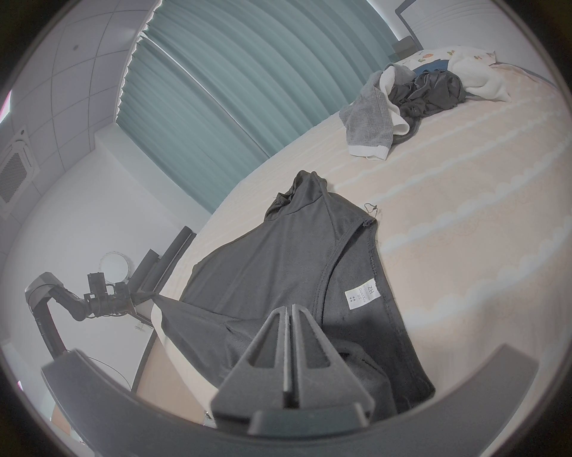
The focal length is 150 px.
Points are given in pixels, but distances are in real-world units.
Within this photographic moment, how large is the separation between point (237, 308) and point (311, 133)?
3.107 ft

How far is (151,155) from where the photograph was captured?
189.7 cm

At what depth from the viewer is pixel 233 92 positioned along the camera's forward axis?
119.0 cm

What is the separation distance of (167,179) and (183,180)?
0.315 meters

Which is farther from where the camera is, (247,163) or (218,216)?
(247,163)

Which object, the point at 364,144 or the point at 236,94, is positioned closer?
the point at 364,144

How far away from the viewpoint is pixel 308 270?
0.191m

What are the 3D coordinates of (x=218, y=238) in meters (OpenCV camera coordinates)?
(-0.273, 0.042, 0.597)

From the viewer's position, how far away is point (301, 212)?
0.291 m

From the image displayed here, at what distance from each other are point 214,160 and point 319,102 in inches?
57.61

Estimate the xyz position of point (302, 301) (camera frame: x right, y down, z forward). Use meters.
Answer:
(0.019, 0.083, 0.165)

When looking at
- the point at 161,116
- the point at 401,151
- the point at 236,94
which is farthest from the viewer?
the point at 161,116

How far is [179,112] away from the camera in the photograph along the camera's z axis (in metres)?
1.380

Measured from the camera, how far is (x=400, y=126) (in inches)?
8.21

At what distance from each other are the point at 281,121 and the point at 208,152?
1.053 meters

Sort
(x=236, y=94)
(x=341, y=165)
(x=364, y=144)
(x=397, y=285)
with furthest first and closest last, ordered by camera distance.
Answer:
(x=236, y=94)
(x=341, y=165)
(x=364, y=144)
(x=397, y=285)

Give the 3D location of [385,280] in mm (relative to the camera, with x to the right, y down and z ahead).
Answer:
(89, 46, 120)

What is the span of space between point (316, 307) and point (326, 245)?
8.0 centimetres

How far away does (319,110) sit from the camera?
119.4 cm

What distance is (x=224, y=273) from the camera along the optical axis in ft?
1.120

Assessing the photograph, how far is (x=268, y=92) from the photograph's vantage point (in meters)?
1.153

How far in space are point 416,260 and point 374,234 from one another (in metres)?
0.054

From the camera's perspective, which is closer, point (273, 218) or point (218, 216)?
point (273, 218)
